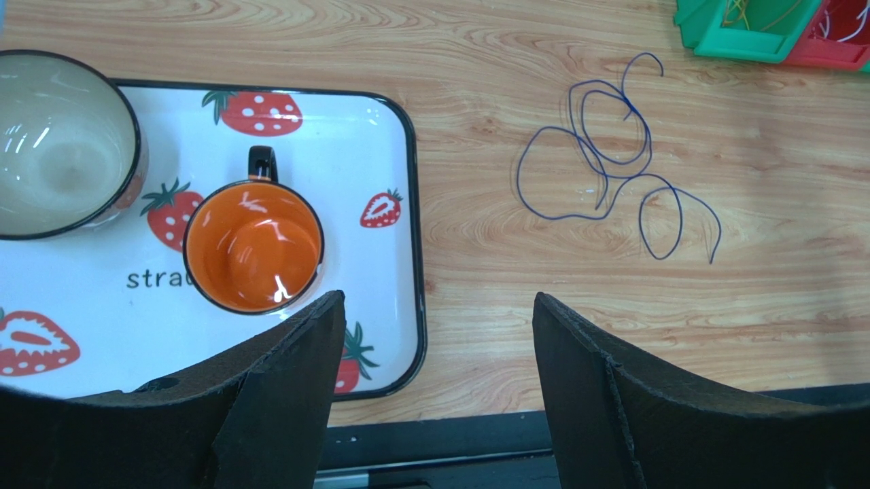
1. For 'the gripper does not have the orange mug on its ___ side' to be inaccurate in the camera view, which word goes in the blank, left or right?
left
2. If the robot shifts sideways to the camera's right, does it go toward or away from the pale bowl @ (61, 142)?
away from
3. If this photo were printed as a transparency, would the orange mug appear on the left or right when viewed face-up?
left
